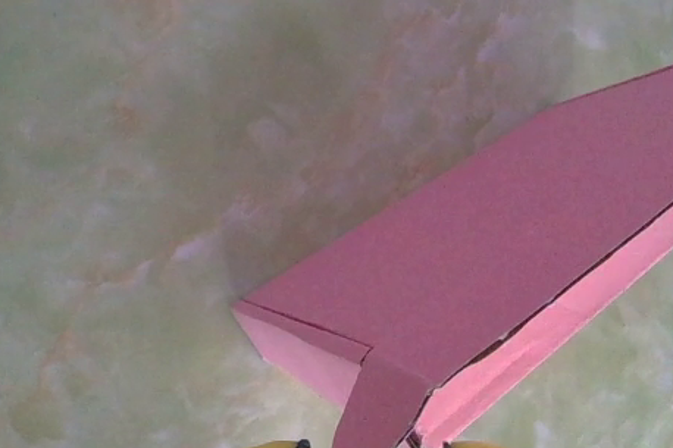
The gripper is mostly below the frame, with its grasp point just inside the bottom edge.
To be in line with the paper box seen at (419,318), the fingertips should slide 10 mm right.
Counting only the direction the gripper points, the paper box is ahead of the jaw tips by 46 mm.
